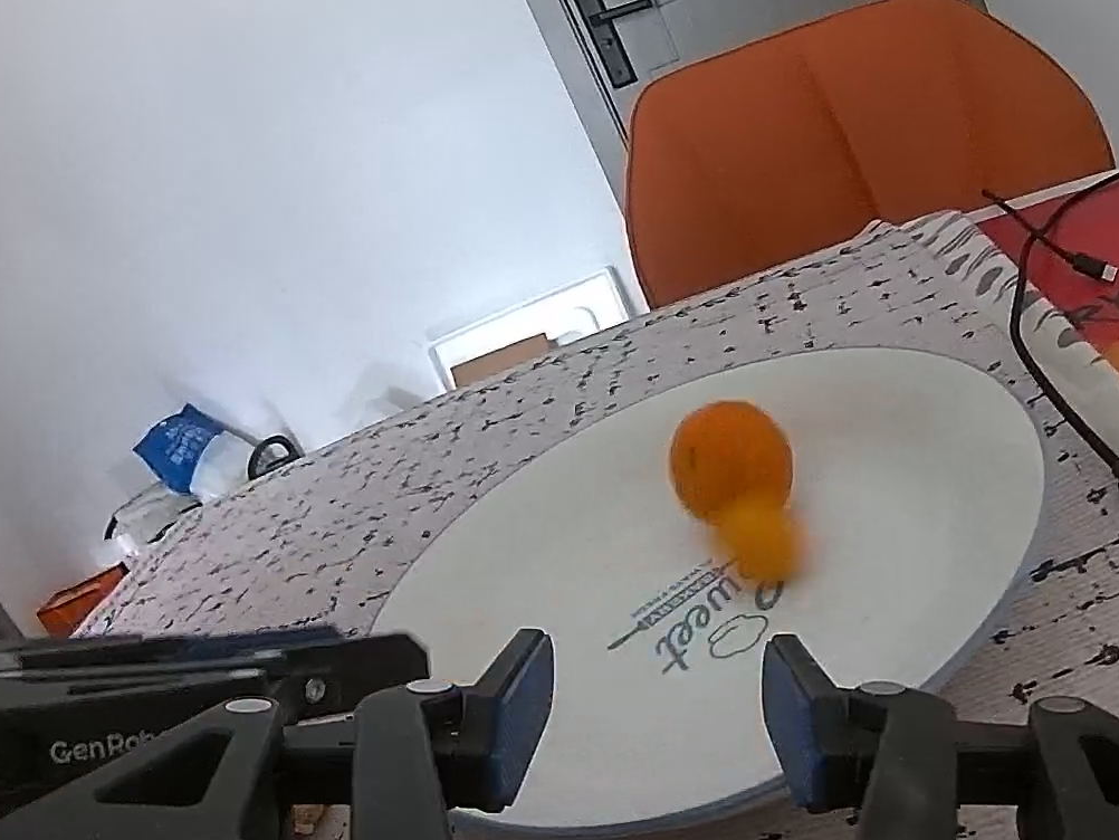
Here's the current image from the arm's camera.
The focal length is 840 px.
Would the small orange at (732, 452) be in the half of this photo touching the neighbouring image if the neighbour went on the left?
Answer: no
Suppose a robot drags the white plate at (918, 497) a little to the right. Relative to the image, is that toward the centre or away from the centre?
Answer: away from the centre
Does the right side of the frame lie nearer to the white plate at (918, 497) than the left side does?
Answer: yes
If the small orange at (732, 452) swapped spots with whatever lies at the centre of the frame, would the small orange at (732, 452) head right or left?
Answer: left
